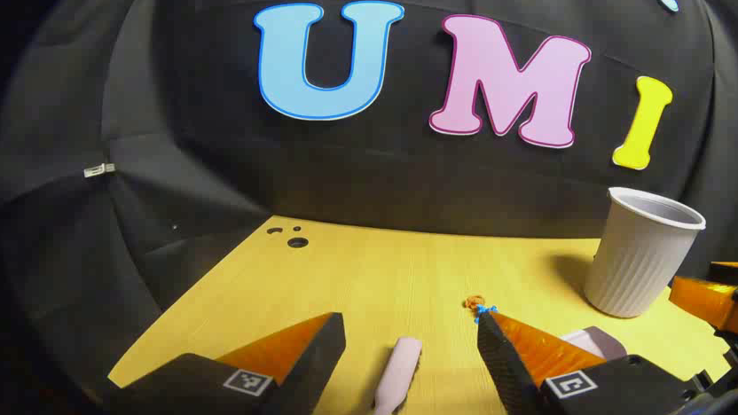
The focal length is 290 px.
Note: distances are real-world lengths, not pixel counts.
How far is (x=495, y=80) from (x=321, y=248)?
62.1cm

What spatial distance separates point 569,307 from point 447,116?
1.831 feet

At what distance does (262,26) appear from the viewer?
529 mm

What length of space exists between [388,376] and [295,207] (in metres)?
0.594

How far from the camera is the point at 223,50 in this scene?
577 millimetres

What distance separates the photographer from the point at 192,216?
75.0cm

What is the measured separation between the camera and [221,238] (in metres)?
0.773

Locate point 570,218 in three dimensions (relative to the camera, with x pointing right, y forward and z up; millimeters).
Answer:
(586, 680, -49)

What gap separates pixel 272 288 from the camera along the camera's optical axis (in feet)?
1.774

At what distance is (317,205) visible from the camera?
0.780 metres

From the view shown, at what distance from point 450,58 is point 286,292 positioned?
0.661 meters

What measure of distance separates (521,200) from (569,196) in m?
0.150

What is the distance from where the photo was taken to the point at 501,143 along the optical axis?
0.610 meters

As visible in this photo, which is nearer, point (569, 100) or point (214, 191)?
point (569, 100)

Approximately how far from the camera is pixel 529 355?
9.1 centimetres

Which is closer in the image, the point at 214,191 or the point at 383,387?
the point at 383,387

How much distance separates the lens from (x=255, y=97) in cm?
63.9

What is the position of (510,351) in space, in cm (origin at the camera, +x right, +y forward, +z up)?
(5.8, 9.7, -7.3)

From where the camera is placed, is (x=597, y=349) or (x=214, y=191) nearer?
(x=597, y=349)

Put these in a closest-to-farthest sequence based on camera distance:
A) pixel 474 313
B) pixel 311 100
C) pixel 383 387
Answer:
pixel 383 387, pixel 474 313, pixel 311 100

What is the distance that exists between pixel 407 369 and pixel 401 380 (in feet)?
0.073

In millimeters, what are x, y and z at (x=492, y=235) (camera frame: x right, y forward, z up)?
(350, 752, -96)

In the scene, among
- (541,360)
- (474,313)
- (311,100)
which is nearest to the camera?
(541,360)
